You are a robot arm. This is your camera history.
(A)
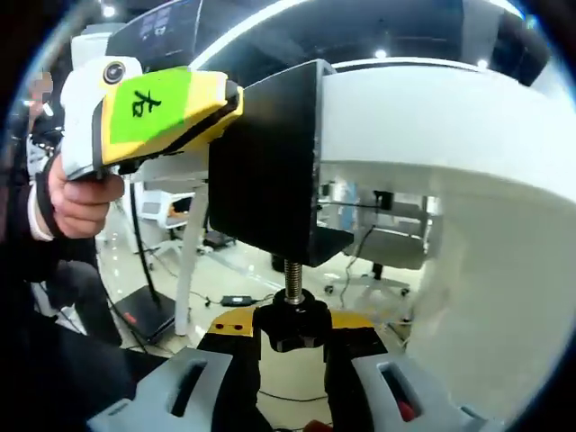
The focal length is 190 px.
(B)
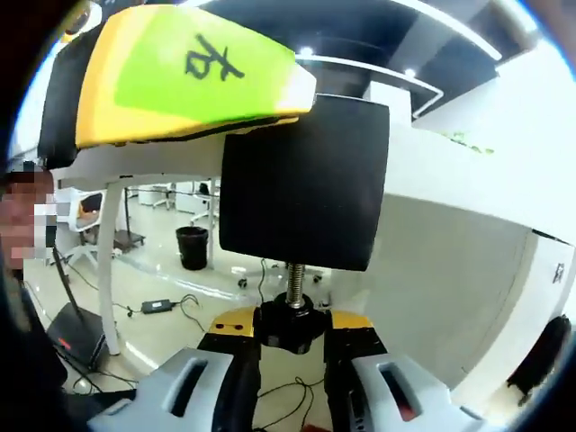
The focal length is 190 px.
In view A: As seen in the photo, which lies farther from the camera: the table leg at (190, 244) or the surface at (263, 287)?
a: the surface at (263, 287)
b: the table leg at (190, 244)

a: the surface at (263, 287)

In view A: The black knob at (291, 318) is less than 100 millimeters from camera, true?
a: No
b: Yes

b: Yes

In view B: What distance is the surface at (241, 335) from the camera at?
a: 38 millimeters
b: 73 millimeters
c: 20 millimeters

b: 73 millimeters

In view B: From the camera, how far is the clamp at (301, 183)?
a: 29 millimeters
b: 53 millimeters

b: 53 millimeters

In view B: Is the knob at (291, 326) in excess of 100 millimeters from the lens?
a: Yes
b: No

b: No

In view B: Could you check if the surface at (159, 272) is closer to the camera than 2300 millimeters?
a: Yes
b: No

a: Yes

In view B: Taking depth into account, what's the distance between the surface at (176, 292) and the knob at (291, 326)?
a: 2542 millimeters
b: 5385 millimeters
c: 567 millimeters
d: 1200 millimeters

d: 1200 millimeters

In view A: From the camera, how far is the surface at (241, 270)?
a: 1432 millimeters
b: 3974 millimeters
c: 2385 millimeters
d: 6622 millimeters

a: 1432 millimeters

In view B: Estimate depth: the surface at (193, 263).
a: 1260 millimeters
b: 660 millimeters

a: 1260 millimeters

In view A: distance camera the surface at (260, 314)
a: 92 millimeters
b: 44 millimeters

a: 92 millimeters

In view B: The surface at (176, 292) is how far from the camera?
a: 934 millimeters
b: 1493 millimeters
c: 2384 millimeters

a: 934 millimeters

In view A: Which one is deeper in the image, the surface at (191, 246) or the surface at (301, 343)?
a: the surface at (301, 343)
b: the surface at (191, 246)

b: the surface at (191, 246)

